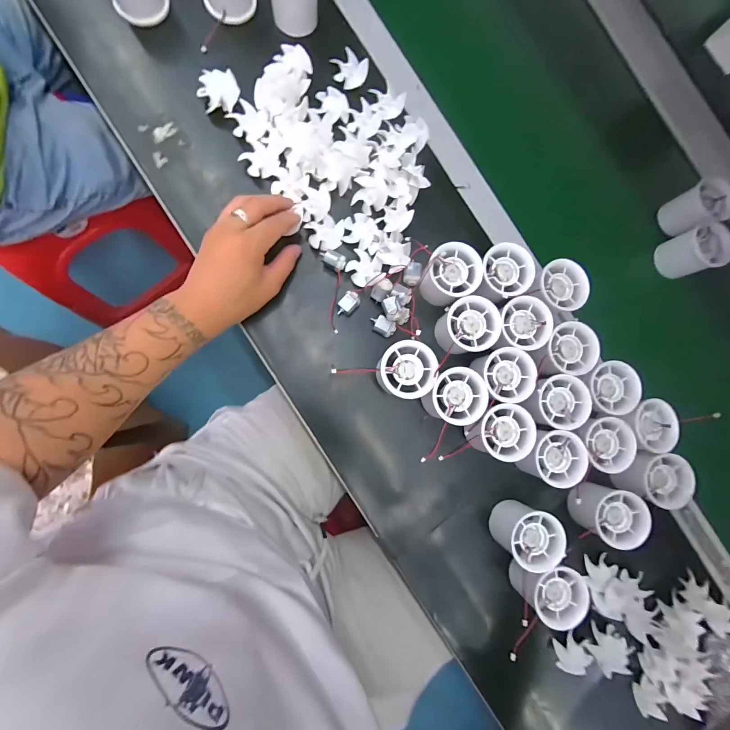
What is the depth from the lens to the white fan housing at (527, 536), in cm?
36.3
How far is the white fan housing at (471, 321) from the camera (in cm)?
37.6
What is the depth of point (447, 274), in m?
0.353
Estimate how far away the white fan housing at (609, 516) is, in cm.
37.4
